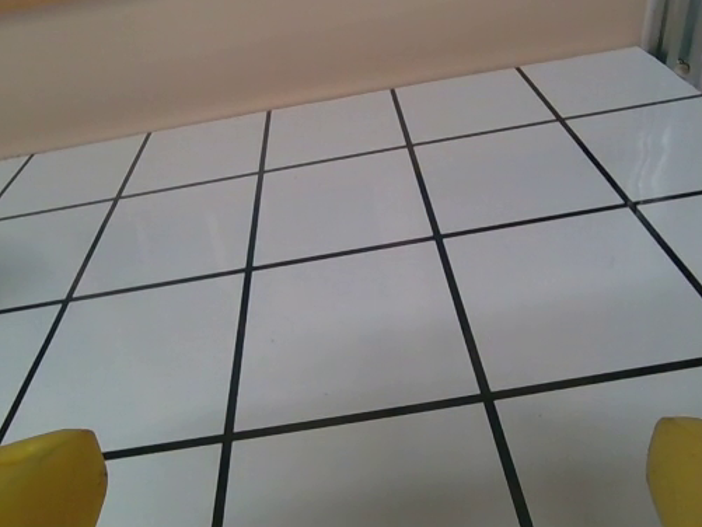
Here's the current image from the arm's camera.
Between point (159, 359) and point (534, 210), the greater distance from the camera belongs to point (534, 210).
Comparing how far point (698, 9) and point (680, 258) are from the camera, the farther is point (698, 9).
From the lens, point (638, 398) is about 19.7 cm away.
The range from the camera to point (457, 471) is 18.8 cm.
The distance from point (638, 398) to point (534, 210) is 12.0 cm.
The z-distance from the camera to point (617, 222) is 27.2 cm.
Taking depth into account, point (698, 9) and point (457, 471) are 40.7 cm apart.
